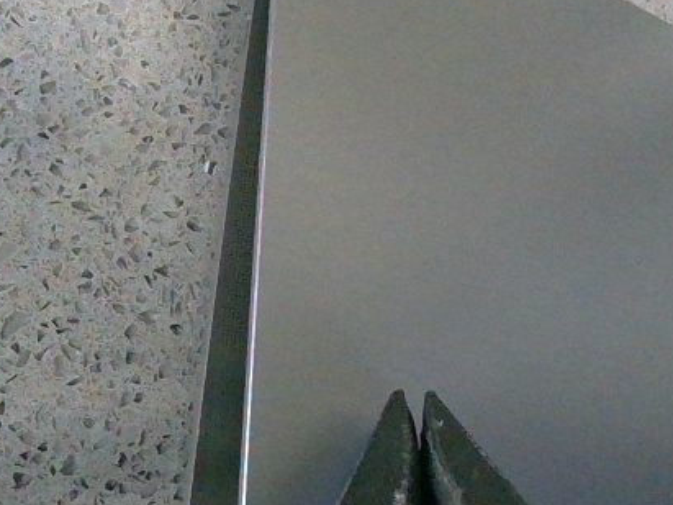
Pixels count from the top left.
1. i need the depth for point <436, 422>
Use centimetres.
It's about 8.6 cm away.
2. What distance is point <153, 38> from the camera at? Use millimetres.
Looks like 137 mm.
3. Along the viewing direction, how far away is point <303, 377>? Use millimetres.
Maybe 120 mm.
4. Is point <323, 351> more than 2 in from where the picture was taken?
yes
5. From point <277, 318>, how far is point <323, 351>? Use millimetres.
Roughly 11 mm in a straight line.
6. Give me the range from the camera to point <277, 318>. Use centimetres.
Estimated at 12.3 cm.
